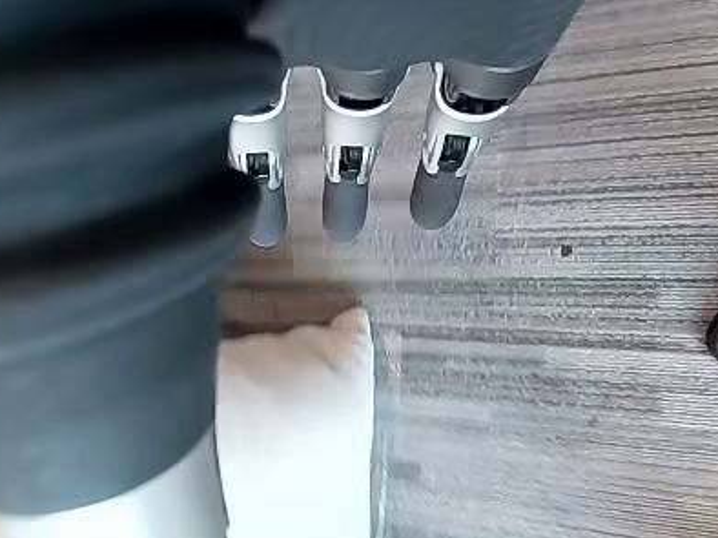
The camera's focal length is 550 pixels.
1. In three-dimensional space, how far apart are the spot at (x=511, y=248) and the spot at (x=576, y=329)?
approx 101 millimeters
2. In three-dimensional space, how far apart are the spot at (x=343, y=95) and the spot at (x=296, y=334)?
approx 442 millimeters
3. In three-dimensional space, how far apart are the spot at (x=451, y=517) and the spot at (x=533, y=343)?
approx 215 millimeters
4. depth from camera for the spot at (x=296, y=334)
Looks like 560 millimeters.
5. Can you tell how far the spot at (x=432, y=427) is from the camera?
The camera is 615 millimeters from the spot at (x=432, y=427).
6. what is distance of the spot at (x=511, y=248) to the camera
It's about 580 millimeters away.
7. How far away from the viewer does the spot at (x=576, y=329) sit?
The depth is 563 millimeters.
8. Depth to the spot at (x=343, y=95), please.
That's 137 millimeters.
